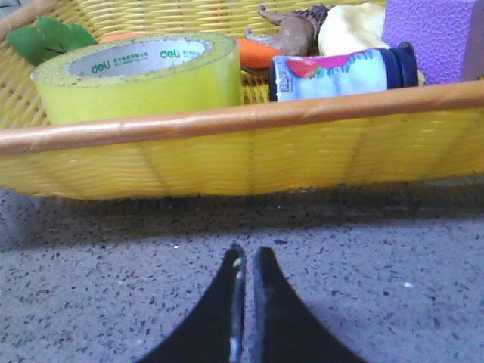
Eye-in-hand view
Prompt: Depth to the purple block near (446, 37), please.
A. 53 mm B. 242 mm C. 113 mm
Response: B

